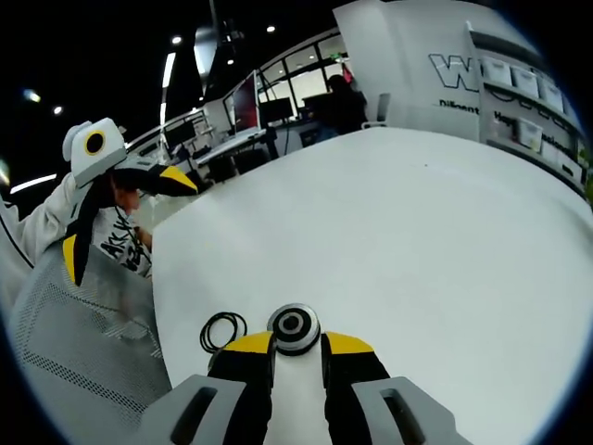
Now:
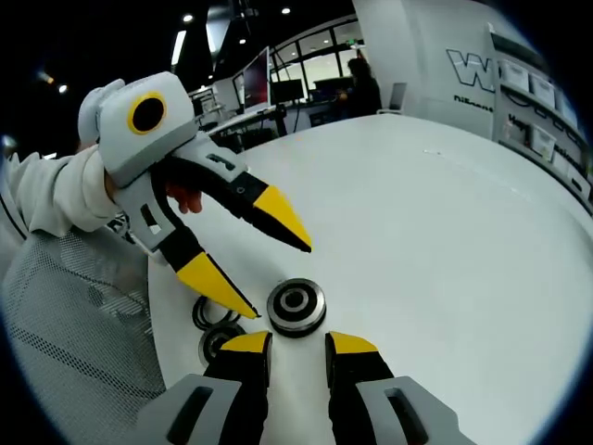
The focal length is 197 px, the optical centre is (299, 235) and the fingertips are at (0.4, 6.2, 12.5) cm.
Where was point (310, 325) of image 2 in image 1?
[305, 344]
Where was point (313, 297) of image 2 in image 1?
[308, 320]
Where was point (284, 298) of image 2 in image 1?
[282, 321]
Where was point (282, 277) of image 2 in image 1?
[279, 302]
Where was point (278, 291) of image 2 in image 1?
[276, 316]
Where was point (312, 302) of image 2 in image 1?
[307, 325]
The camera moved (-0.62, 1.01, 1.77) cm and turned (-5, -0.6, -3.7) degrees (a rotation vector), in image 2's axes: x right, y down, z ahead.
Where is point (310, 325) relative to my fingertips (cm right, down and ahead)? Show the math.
In image 1: (305, 344)
Lens distortion: too large to triangulate
Depth ≈ 12.2 cm
Right of the camera ≈ 0.7 cm
Down from the camera ≈ 6.0 cm
From the fingertips = (right, down, depth) - fingertips = (0.7, 6.0, 12.2) - (0.4, 6.2, 12.5) = (0.3, -0.2, -0.3) cm
Between the fingers? yes
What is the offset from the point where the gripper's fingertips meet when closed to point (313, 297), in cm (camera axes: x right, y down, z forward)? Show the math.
In image 1: (308, 320)
Lens distortion: small
Without the rotation = (308, 320) rotated by (5, 0.6, 3.7) degrees = (305, 301)
Parallax in x = 305 - 313 = -8 px, too small to triangulate
Depth ≈ 13.5 cm
Right of the camera ≈ 1.0 cm
Down from the camera ≈ 4.4 cm
From the fingertips = (right, down, depth) - fingertips = (1.0, 4.4, 13.5) - (0.4, 6.2, 12.5) = (0.6, -1.8, 1.0) cm
Between the fingers? no
